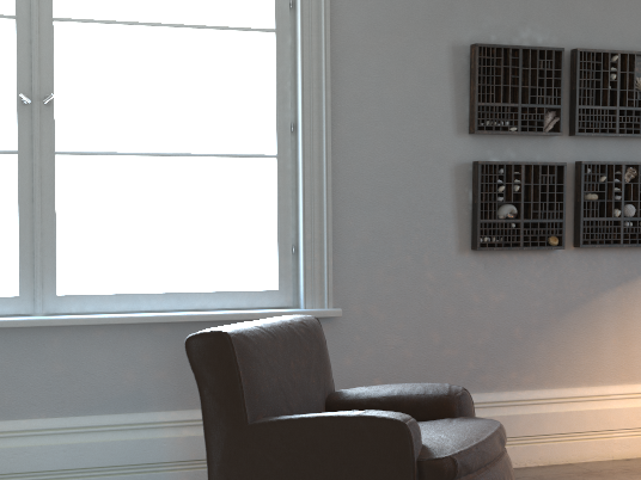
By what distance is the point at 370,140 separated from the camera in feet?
15.9

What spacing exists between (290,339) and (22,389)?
129 cm

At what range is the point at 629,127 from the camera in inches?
207

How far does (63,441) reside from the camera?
170 inches

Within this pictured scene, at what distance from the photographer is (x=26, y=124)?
14.3ft

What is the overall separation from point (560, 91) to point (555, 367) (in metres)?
1.32

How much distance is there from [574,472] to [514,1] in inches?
87.4

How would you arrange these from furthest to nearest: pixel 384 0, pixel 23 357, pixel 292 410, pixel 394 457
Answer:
pixel 384 0 → pixel 23 357 → pixel 292 410 → pixel 394 457

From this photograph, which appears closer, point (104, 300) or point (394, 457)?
point (394, 457)

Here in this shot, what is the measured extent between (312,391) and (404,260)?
1.26 metres

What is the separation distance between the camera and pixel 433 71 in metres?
4.94

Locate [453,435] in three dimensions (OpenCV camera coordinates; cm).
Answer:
(42, 62, 337)

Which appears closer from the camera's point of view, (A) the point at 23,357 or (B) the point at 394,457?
(B) the point at 394,457

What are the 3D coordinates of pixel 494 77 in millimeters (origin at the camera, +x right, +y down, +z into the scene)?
(804, -755, 4969)

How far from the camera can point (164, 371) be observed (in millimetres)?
4498

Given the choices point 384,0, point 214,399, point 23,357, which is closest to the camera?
point 214,399

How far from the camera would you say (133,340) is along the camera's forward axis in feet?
14.6

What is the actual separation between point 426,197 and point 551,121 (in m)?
0.76

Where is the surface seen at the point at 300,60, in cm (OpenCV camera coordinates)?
(-9, -80, 471)

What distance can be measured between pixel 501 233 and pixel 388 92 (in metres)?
0.85

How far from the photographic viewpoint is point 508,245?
503cm

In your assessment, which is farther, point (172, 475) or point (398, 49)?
point (398, 49)

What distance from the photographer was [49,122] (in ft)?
14.4
